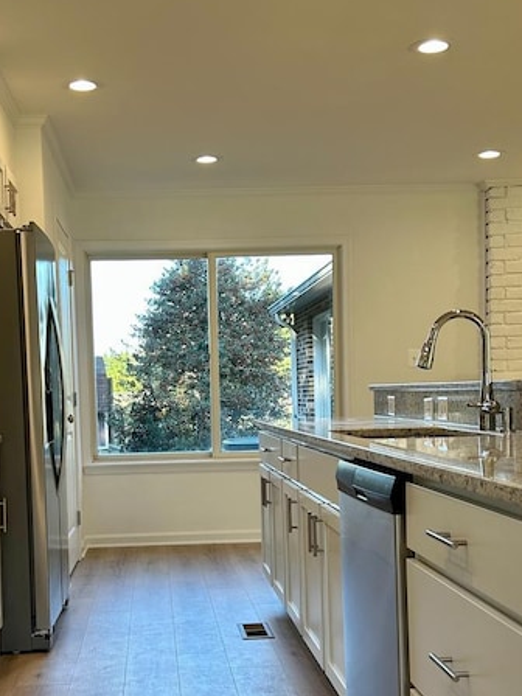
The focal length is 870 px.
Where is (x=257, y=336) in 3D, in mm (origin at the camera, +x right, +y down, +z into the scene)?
(-33, -75, 6282)

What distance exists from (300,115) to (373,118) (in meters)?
0.41

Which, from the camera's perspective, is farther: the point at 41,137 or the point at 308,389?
the point at 308,389

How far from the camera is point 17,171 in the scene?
14.5ft

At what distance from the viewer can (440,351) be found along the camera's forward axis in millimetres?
6293

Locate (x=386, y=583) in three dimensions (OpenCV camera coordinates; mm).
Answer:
(278, 523, 1901)

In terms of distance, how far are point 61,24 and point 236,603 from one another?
269 centimetres

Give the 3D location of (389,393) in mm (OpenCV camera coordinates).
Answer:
(640, 237, 4406)

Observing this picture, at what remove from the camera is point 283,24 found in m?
3.54

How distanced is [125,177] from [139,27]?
2.30 meters

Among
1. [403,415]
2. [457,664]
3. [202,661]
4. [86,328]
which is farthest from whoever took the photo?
[86,328]

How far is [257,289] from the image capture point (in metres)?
6.30

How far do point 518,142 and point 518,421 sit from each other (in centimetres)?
315

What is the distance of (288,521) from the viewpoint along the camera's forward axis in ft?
11.3

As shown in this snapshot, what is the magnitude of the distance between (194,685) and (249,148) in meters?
3.27

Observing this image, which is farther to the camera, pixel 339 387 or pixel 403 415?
pixel 339 387

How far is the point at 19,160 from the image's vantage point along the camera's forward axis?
4447 mm

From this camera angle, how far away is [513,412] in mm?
2755

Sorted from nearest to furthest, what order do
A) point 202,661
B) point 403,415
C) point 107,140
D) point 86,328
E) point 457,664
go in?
point 457,664
point 202,661
point 403,415
point 107,140
point 86,328

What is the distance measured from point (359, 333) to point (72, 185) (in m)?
2.20

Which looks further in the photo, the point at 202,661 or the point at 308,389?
the point at 308,389

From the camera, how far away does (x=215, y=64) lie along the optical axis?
390 centimetres

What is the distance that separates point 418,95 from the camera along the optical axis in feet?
14.7
